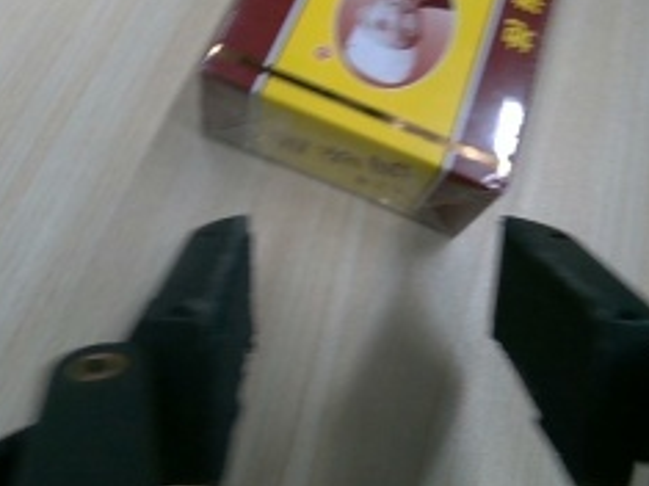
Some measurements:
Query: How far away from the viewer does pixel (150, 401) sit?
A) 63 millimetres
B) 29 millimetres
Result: A
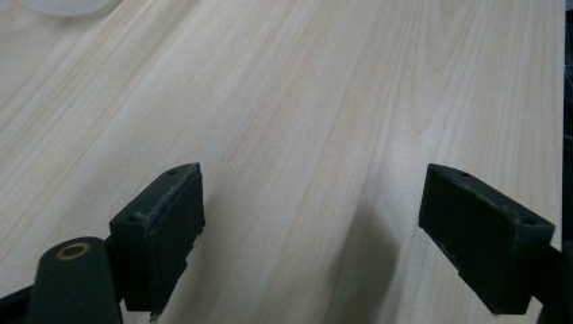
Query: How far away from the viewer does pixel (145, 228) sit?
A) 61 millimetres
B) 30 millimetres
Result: A
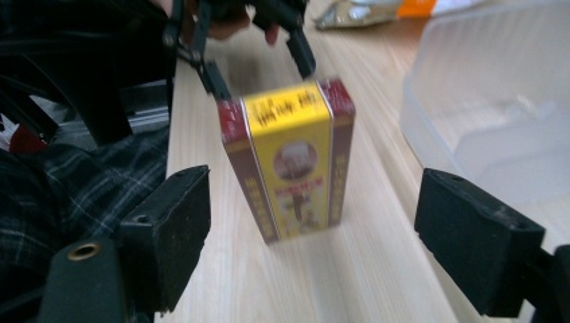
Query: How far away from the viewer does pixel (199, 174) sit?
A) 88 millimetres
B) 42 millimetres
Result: A
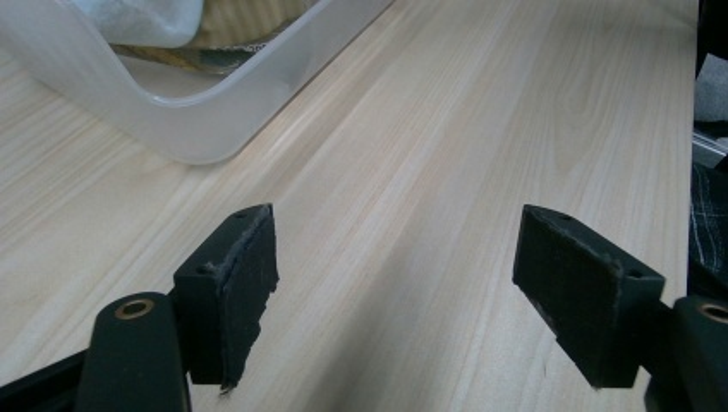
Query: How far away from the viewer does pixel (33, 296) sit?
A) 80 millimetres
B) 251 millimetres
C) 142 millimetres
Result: C
